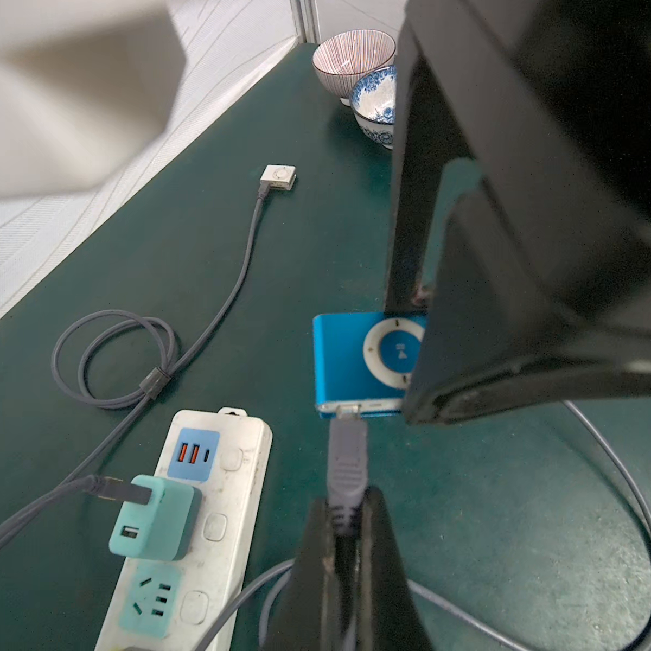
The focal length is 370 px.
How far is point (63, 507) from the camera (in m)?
0.30
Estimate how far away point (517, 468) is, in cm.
26.4
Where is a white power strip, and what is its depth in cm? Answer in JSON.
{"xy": [178, 595], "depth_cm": 23.0}
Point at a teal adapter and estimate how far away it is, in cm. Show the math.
Location: (156, 525)
Edge pixels: (120, 509), (191, 531)
Apparent span = √((191 - 120)² + (531 - 509)²) = 74 px
True span ≈ 4.6 cm
Depth = focal length × true span / apparent span = 370 × 4.6 / 74 = 23.0 cm
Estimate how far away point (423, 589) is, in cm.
23.4
